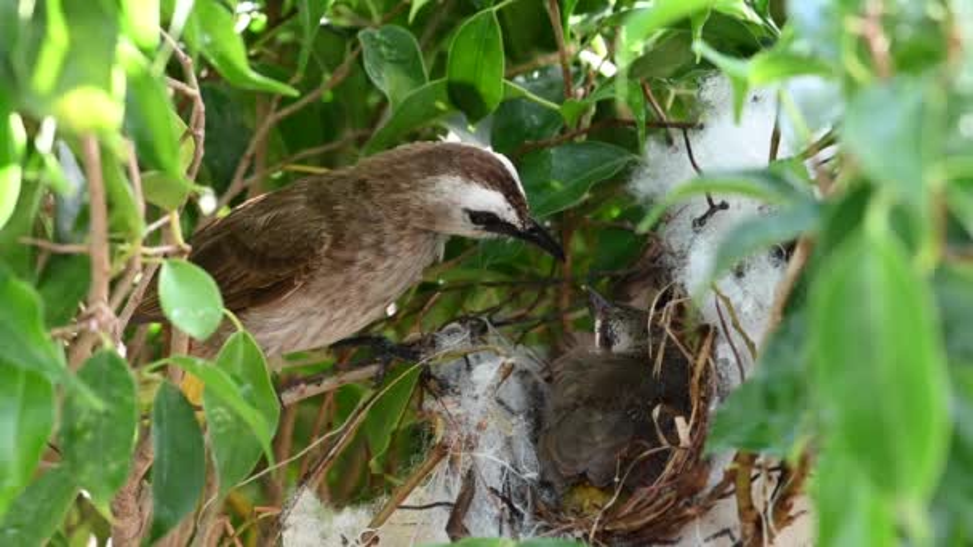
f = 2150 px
Next: overall length of the green leaf seen at x=880, y=365.
[A] 2.6 inches [B] 1.6 inches
=> [A]
From this photo, how wide is the green leaf seen at x=880, y=365?
[A] 1.9 inches [B] 1.2 inches
=> [B]
What's the distance from my viewpoint to the green leaf seen at x=880, y=365?
[A] 20.2 inches [B] 9.5 inches
=> [A]
